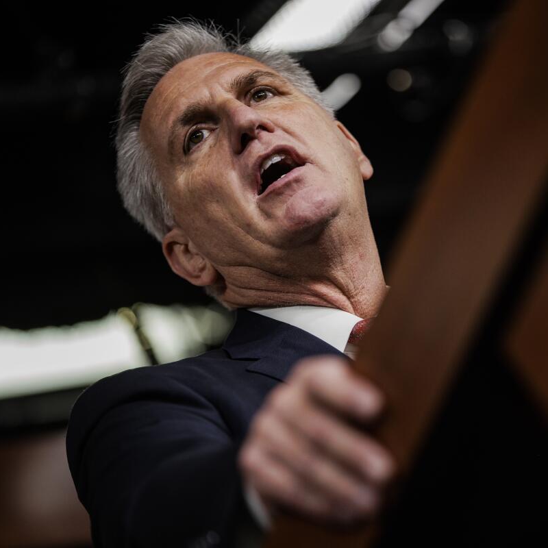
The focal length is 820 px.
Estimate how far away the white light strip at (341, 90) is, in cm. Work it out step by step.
Endpoints: (327, 105), (357, 75)
Actual span: about 19.5 cm
Apparent span = sqrt((357 - 327)^2 + (105 - 75)^2) = 42 px
Distance from the camera = focal length * actual span / apparent span = 820 * 19.5 / 42 = 380.7 cm
